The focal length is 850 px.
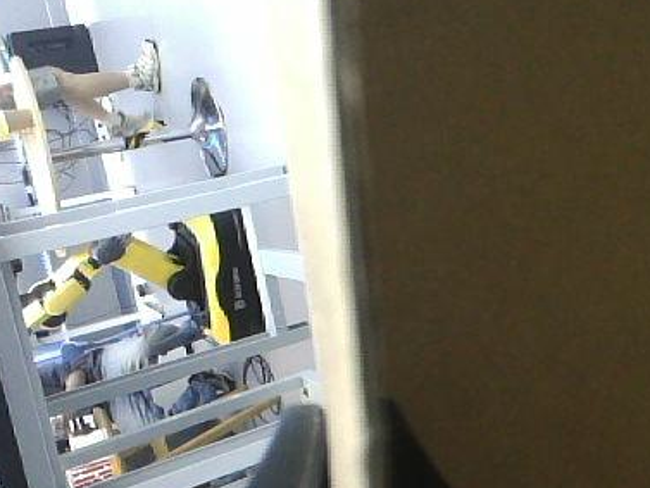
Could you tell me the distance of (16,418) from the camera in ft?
5.491

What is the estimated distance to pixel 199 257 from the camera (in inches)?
136.47

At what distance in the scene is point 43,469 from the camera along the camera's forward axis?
170.4 centimetres

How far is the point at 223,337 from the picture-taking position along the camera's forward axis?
341.0cm

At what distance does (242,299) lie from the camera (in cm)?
337.5

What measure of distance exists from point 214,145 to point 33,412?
192.8cm

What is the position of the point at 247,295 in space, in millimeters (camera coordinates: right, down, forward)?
(-302, 202, 3324)

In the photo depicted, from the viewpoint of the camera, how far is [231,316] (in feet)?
11.137

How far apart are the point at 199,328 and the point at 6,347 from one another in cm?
195.8

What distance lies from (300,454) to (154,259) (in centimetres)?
344.7

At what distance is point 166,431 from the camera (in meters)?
2.603

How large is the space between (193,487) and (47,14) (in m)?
4.048

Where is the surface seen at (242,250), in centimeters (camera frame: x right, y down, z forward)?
(-31.5, 2.6, 325.1)

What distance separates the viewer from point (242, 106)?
10.127ft

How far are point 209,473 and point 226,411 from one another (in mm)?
910

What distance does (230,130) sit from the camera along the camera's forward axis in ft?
10.737

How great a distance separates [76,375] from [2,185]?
6.998 ft

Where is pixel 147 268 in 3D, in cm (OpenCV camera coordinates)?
(-72.0, 9.8, 347.2)
